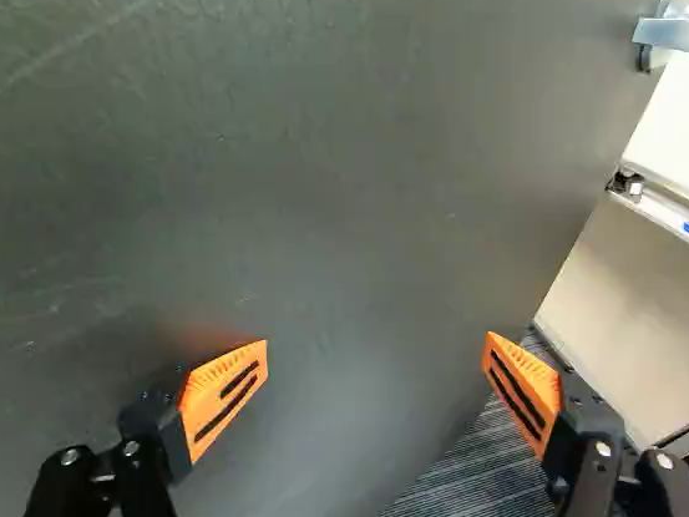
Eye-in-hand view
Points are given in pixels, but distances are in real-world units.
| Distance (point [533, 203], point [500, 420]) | 91.2 cm. |
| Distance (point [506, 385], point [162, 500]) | 15.1 cm. |
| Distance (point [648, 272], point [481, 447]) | 68.8 cm. |
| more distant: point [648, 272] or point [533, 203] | Point [648, 272]. |
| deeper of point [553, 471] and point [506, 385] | Point [506, 385]. |
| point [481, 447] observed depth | 85.1 cm. |
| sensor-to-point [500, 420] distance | 90.8 cm. |
